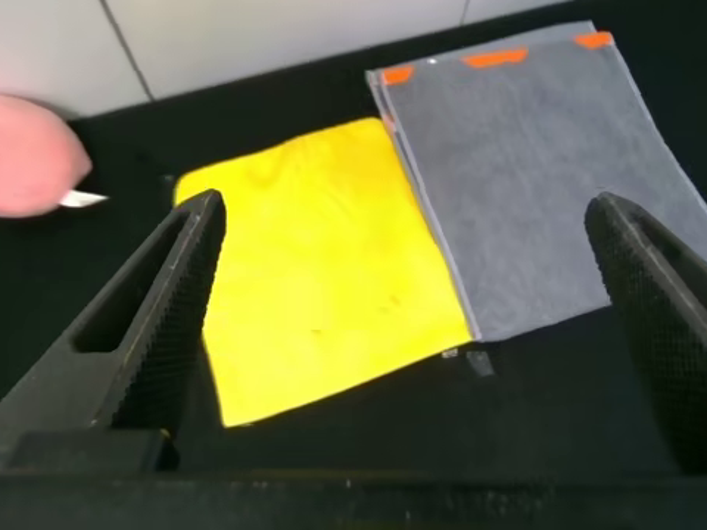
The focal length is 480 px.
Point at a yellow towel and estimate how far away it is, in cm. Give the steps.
Pixel: (335, 308)
Endpoints: (270, 149), (349, 386)
Apparent size = √((349 - 270)² + (386 - 149)²) = 250 px
Physical size ≈ 26.9 cm
Distance from the camera = focal length · physical size / apparent size = 480 · 26.9 / 250 = 51.6 cm
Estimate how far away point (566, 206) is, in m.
0.544
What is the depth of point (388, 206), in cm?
53.1
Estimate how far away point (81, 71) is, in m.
0.469
